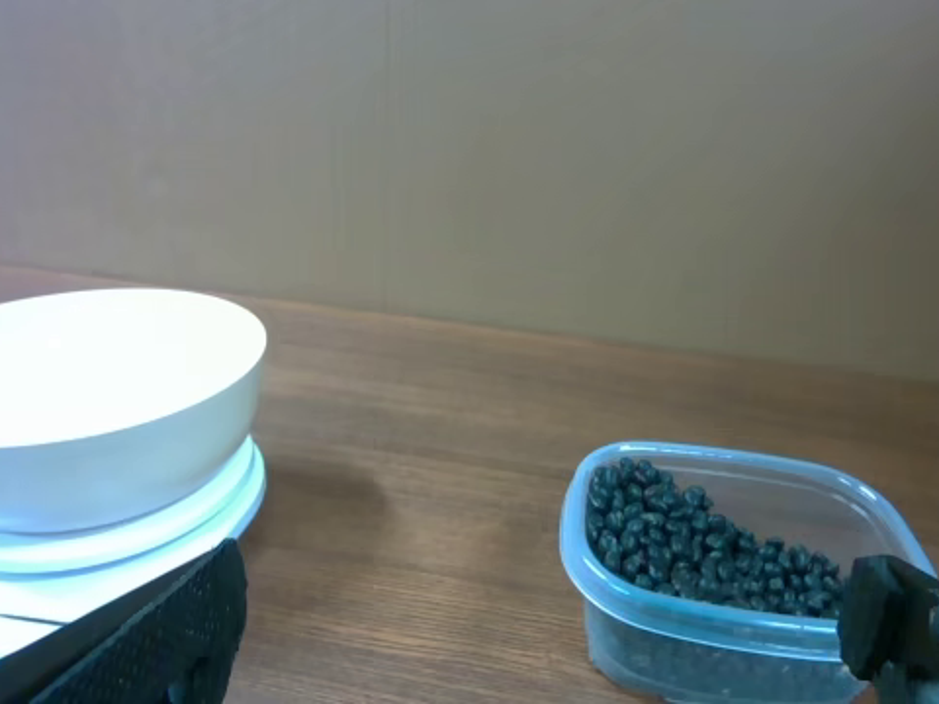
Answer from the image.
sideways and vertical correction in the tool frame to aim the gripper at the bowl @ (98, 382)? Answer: 27.1 centimeters to the left and 10.0 centimeters down
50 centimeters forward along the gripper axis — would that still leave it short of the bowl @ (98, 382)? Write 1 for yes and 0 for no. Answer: 0
